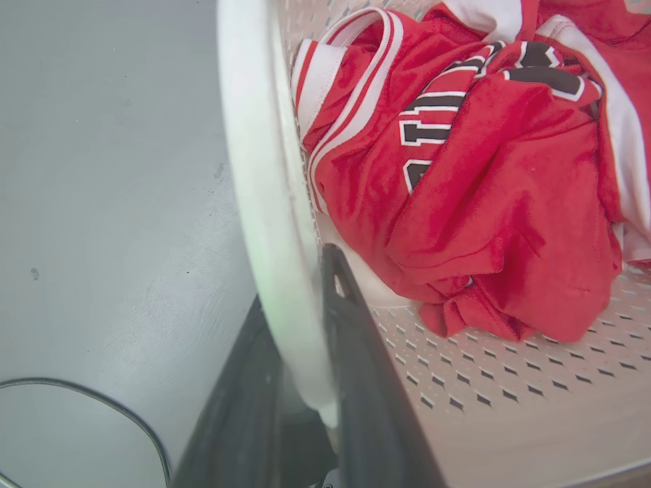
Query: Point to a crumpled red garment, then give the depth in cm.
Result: (x=496, y=204), 19.9 centimeters
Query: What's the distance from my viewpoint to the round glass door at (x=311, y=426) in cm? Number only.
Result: round glass door not visible
